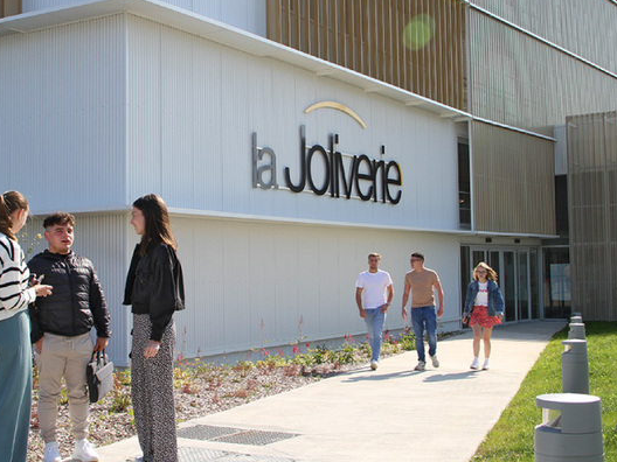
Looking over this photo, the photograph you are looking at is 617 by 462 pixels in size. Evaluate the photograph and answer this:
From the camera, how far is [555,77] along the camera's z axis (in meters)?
29.0

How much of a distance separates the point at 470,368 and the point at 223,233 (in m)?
5.21

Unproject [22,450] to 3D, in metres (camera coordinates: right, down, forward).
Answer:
(-2.13, 1.64, 5.80)

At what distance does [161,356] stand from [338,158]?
12.7m

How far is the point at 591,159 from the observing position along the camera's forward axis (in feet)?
84.4

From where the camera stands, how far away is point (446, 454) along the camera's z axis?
6800 millimetres

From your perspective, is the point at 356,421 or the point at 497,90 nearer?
the point at 356,421

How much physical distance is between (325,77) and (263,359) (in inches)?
273

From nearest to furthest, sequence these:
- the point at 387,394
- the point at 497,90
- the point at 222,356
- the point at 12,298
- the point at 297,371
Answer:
the point at 12,298 → the point at 387,394 → the point at 297,371 → the point at 222,356 → the point at 497,90

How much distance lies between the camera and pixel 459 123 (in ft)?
79.8

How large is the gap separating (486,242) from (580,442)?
22.5 metres

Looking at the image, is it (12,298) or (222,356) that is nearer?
(12,298)

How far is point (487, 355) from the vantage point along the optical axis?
1287 centimetres

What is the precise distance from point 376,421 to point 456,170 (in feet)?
54.5

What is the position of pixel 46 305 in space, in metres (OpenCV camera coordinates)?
(-2.05, 0.58, 6.12)

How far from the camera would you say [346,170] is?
61.8ft

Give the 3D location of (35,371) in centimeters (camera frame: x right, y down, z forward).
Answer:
(-329, 170, 941)

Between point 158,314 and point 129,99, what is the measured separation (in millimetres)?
7958

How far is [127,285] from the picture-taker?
625cm

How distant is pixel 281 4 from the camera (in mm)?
16373

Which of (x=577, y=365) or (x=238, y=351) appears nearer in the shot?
(x=577, y=365)

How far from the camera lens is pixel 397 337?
64.7 feet

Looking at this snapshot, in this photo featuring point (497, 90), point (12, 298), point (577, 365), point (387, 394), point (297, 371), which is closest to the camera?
point (12, 298)
